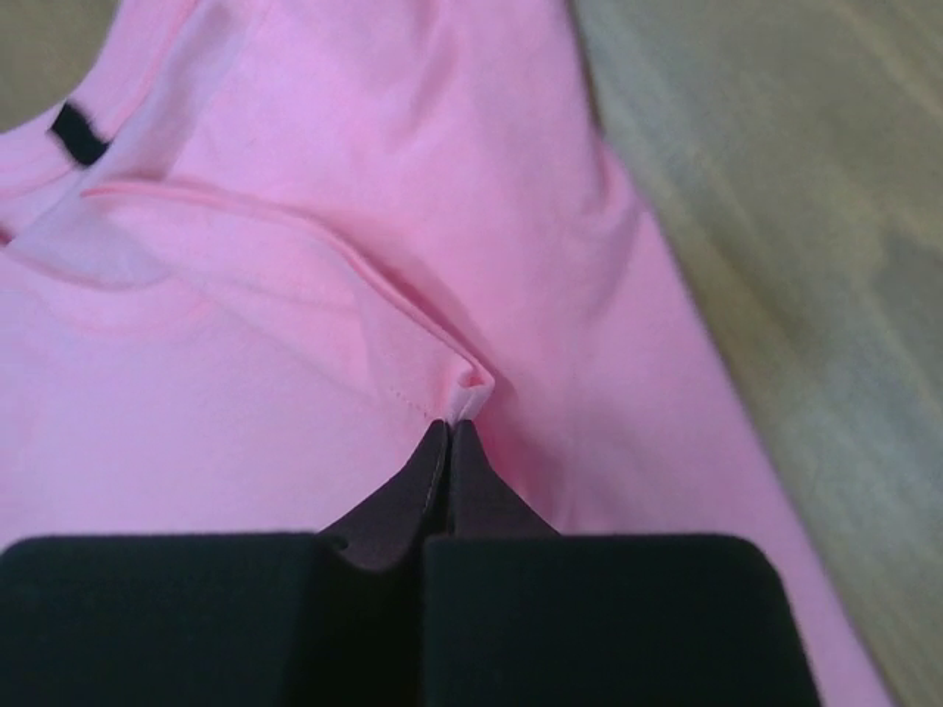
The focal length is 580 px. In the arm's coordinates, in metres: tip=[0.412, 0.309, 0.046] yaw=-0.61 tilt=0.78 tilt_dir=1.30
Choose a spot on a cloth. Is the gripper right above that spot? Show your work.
Cloth: at (358, 221)
Going straight down, the gripper lands at: (474, 418)
Offset right in the image ≈ -0.038 m
Offset up in the image ≈ 0.056 m
Image right, in the arm's axes = (cos(yaw), sin(yaw)) = (cos(-0.61), sin(-0.61)) = (0.820, -0.573)
Image up, in the arm's axes = (-sin(yaw), cos(yaw)) = (0.573, 0.820)
Move = offset right × image right + offset up × image up = -0.038 × (0.820, -0.573) + 0.056 × (0.573, 0.820) = (0.001, 0.068) m
Goal = tip + move = (0.412, 0.309) + (0.001, 0.068) = (0.413, 0.377) m
Distance to move = √(0.001² + 0.068²) = 0.068 m
Lined up (within 0.02 m)? 0.068 ≥ 0.02, so no
